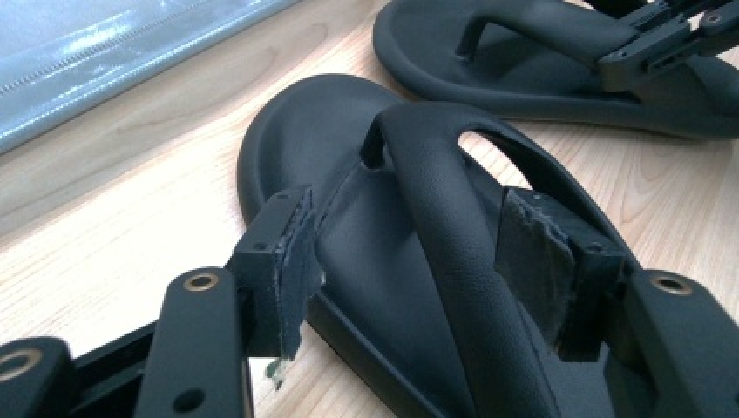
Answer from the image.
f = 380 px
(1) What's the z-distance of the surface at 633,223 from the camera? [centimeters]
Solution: Around 22.7 centimeters.
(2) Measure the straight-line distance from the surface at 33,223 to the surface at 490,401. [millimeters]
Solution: It comes to 187 millimeters.
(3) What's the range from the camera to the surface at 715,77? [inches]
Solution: Estimated at 9.5 inches.
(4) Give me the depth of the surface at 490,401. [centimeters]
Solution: Close to 12.1 centimeters.
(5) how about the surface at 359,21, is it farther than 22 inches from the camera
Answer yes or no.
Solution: No.
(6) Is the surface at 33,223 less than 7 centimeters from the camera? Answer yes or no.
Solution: No.
